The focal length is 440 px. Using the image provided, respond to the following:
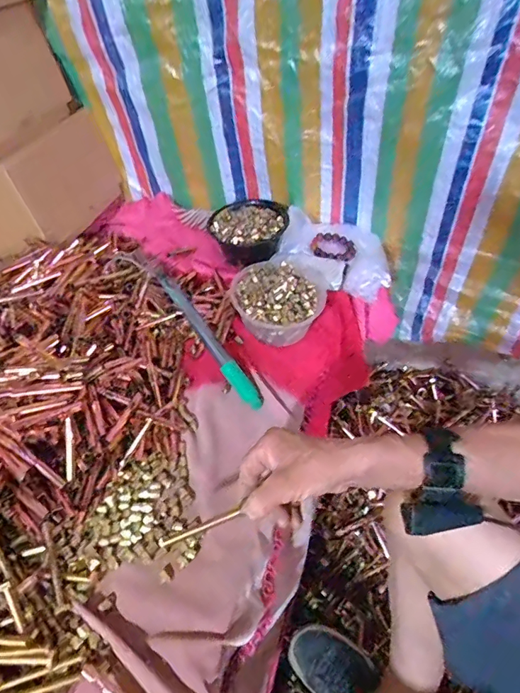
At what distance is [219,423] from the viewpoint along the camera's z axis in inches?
26.10

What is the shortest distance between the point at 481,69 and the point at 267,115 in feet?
1.202

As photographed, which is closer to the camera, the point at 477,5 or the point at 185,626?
the point at 185,626

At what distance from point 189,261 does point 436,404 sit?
691 millimetres

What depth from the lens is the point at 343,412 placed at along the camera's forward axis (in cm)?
105.6

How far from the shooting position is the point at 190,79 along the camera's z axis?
32.40 inches

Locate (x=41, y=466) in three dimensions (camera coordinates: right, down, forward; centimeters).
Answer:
(-27.5, 15.1, 55.8)

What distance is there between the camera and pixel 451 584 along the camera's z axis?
1.516 feet

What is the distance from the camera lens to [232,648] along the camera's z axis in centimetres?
50.8

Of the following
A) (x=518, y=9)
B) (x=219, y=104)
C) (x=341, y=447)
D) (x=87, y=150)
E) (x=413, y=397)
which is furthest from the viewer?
(x=413, y=397)

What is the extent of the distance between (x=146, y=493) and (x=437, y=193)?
71.1 cm

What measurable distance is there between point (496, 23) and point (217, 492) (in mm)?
722

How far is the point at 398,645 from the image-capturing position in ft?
1.866

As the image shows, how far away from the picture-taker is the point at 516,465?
40.2cm

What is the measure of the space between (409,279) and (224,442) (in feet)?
2.018

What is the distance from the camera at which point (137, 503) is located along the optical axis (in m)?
0.583

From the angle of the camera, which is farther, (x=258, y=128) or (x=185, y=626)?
(x=258, y=128)

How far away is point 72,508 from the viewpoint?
1.860 ft

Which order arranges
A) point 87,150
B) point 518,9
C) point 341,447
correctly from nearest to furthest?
point 341,447 < point 518,9 < point 87,150

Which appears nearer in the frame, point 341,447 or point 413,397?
point 341,447

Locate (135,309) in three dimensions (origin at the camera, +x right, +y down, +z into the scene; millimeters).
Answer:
(-219, -66, 781)

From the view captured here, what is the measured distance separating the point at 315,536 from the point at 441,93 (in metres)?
0.829

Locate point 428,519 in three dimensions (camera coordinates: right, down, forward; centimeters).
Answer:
(16.1, 16.4, 42.2)
